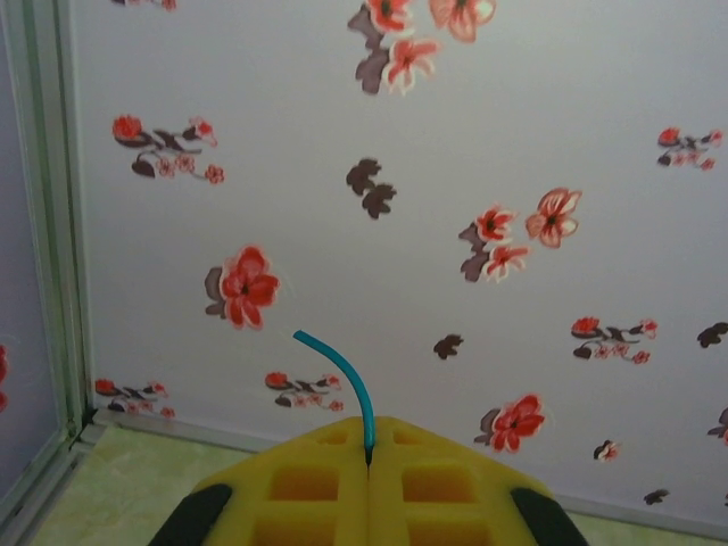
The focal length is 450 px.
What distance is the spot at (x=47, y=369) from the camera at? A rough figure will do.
0.55 m
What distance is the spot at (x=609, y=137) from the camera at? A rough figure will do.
0.44 m
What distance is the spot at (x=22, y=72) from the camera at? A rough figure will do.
0.39 m
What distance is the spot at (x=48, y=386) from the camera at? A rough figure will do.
0.56 m
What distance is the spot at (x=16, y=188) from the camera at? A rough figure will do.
0.43 m
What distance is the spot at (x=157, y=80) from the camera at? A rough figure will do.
0.43 m
